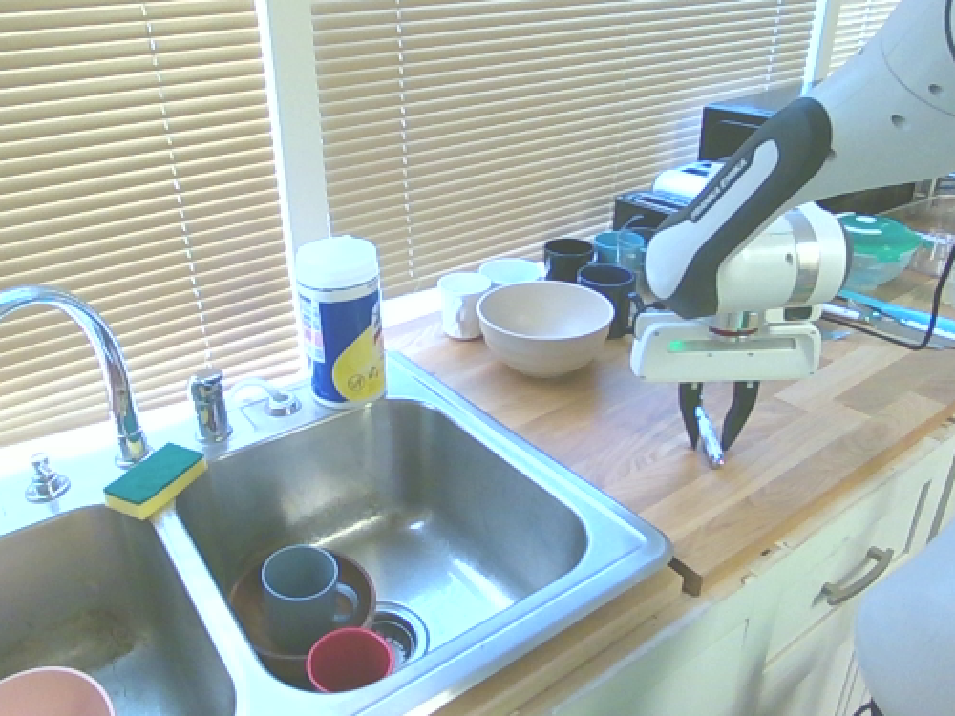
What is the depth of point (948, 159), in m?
0.50
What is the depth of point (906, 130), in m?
0.49
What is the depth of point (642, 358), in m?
0.85
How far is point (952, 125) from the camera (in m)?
0.47
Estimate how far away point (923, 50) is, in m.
0.46
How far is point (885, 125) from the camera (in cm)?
50.0
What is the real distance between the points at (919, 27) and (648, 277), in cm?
30.7
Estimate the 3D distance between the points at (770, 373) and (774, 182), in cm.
36.0
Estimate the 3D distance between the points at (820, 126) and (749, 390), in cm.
41.8
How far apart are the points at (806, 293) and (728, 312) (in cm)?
6.8
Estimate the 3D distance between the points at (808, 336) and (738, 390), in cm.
9.6
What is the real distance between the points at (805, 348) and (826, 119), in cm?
38.4
